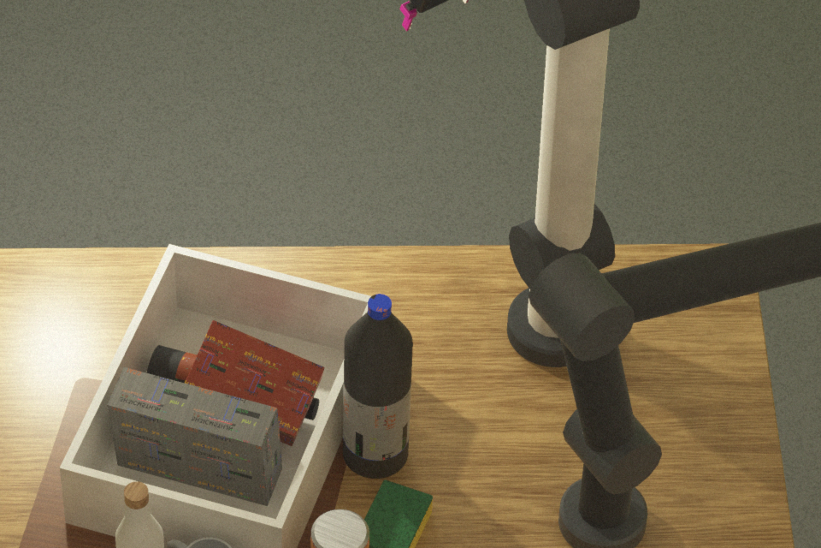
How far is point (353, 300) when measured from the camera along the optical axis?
4.003 metres

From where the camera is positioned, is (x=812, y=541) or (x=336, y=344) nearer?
(x=336, y=344)

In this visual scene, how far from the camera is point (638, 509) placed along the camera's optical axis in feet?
12.771

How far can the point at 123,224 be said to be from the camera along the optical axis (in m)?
5.058

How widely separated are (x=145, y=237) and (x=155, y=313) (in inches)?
40.28

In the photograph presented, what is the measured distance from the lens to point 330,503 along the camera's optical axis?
3.927m

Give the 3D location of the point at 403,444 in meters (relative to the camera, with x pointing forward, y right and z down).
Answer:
(3.929, -0.010, 0.225)

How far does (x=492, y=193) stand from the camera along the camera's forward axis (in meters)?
5.126

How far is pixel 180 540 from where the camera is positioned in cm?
384.3

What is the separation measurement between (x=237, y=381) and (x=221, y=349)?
48 millimetres

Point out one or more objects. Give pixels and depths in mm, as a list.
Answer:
- bottle (377,391): 3813 mm

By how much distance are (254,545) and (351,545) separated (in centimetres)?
13.4

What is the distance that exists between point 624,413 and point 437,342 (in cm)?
49.1

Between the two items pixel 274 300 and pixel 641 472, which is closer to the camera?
pixel 641 472

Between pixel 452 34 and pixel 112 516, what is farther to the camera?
pixel 452 34

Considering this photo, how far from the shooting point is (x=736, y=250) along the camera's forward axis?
3.643 metres

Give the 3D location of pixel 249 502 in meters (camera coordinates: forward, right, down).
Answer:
(3.921, -0.212, 0.300)

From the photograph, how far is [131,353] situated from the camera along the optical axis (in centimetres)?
396.0
